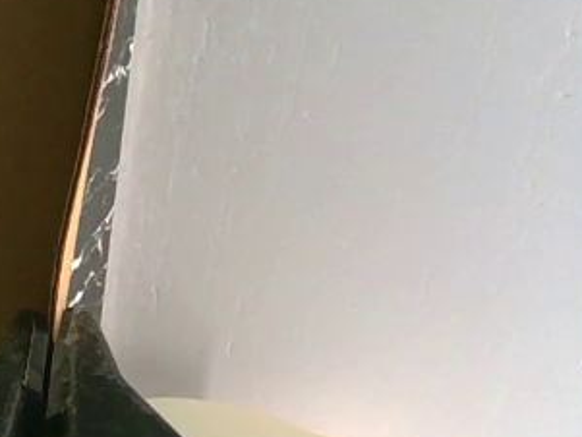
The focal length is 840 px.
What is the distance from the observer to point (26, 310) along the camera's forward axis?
143mm

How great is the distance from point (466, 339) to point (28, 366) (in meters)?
0.59

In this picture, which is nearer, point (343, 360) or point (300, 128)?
point (300, 128)

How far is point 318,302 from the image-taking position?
2.210ft

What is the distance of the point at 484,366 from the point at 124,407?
0.61 m

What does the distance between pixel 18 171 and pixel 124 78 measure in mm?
467

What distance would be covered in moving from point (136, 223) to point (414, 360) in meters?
0.24

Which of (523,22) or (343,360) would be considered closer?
(523,22)

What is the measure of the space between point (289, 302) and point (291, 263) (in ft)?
0.11

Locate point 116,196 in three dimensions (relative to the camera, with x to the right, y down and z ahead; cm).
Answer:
(-13.9, -1.8, 66.0)

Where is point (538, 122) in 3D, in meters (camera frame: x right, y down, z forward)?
(0.159, -0.064, 0.611)

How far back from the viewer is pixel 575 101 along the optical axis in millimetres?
605

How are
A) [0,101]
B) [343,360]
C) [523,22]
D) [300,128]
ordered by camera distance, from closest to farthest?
[0,101]
[523,22]
[300,128]
[343,360]

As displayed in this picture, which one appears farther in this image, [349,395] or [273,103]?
[349,395]

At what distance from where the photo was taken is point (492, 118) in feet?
2.02

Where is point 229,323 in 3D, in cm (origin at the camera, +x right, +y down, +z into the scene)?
(-5.2, 8.6, 68.9)

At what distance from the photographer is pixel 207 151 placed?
25.33 inches

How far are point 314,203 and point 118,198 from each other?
0.503 feet

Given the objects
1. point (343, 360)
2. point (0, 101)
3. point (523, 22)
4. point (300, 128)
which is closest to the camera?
point (0, 101)

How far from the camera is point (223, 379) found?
70.6cm

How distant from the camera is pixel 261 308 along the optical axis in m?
0.68

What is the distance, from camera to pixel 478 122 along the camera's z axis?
61.6cm

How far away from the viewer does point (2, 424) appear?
0.09 m
